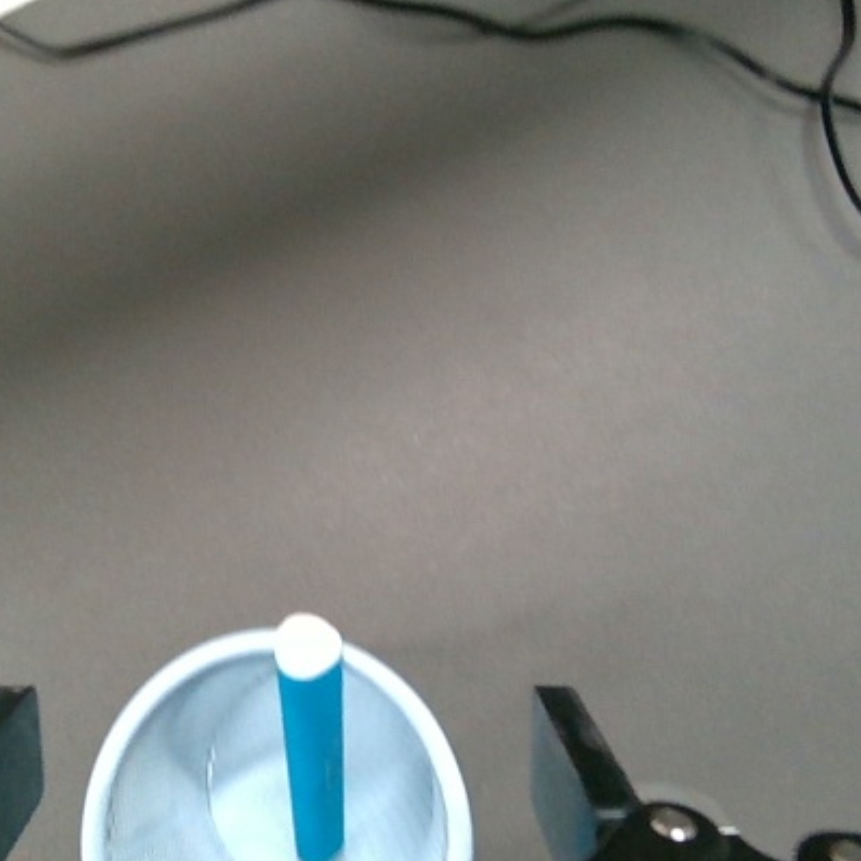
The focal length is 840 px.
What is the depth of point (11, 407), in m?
0.345
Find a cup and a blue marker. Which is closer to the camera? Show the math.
Cup: at (191, 855), depth ≈ 24.3 cm
Blue marker: at (306, 639), depth ≈ 17.6 cm
Comparison: 17.6 < 24.3
Answer: blue marker
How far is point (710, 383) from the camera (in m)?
0.309
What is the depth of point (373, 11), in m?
0.383
